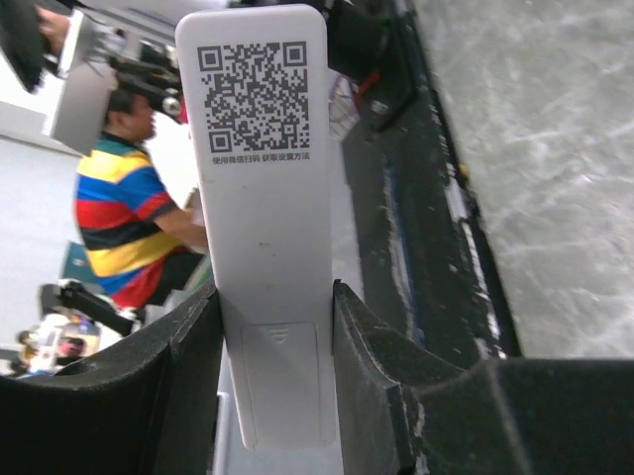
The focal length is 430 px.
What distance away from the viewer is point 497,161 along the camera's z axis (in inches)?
11.03

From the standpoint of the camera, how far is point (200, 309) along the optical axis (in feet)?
0.364

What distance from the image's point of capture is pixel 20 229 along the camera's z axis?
8.987ft

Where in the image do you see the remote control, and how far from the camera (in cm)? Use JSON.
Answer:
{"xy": [264, 197], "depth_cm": 11.4}

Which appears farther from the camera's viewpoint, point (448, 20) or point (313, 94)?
point (448, 20)

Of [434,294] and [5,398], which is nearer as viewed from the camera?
[5,398]

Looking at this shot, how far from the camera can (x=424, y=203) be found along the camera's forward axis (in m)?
0.331

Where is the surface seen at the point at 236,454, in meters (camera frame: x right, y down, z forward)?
(-0.099, 0.265, 0.519)

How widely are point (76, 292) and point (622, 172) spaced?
4.393ft

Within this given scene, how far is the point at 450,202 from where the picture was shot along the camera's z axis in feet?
1.010

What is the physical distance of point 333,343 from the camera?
126 mm

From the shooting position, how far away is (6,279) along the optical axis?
258.8cm

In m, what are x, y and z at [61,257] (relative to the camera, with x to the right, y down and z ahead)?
(-1.712, 0.136, 2.785)

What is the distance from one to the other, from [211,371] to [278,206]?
47 mm

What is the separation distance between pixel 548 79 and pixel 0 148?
3587mm

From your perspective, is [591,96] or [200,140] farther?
[591,96]

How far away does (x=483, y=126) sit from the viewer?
29.8 cm
